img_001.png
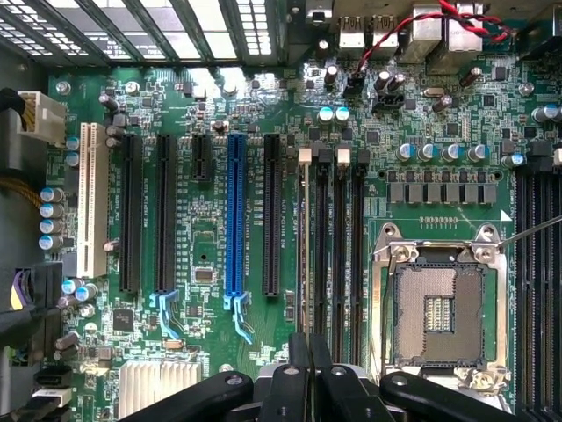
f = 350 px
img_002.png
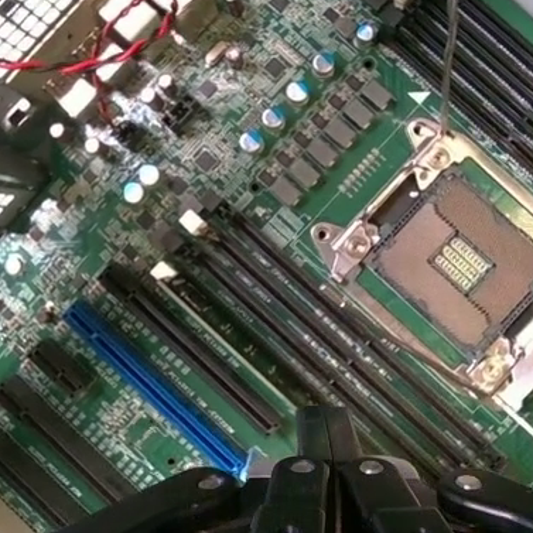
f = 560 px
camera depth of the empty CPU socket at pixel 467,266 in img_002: 9 inches.
